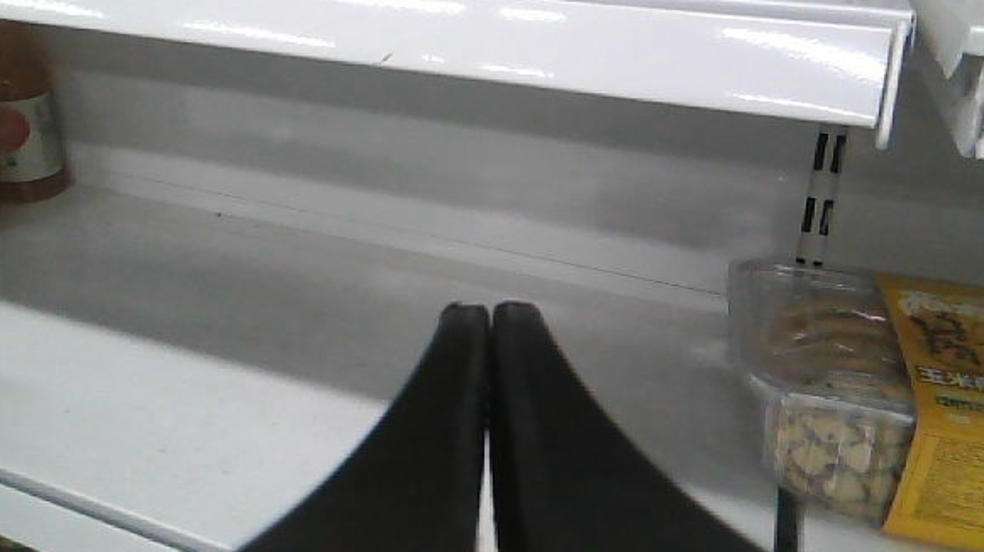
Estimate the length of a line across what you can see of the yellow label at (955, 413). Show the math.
Real span ≈ 15.3 cm
Edge pixels: (955, 285), (955, 546)
Span in pixels = 546 - 285 = 261 px
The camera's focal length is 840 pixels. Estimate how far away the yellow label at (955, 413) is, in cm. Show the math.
Distance from the camera = focal length · real span / span in pixels = 840 · 15.3 / 261 = 49.2 cm
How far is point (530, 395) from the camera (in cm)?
9.0
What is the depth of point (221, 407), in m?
0.545
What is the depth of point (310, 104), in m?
0.745
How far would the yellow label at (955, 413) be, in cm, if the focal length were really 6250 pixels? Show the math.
Distance from the camera = focal length · real span / span in pixels = 6250 · 15.3 / 261 = 366.4 cm
